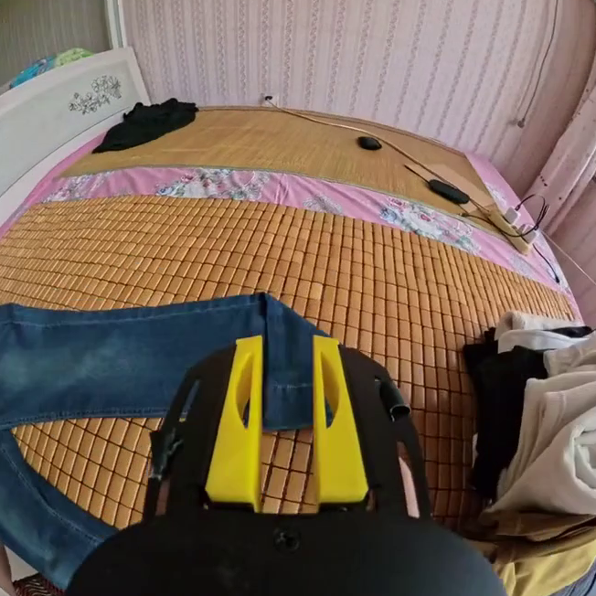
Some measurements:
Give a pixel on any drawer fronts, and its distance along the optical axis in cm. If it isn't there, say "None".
None
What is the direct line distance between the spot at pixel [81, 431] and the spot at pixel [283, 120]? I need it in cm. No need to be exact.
146 cm
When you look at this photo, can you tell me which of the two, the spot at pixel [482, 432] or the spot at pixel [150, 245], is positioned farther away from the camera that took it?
the spot at pixel [150, 245]
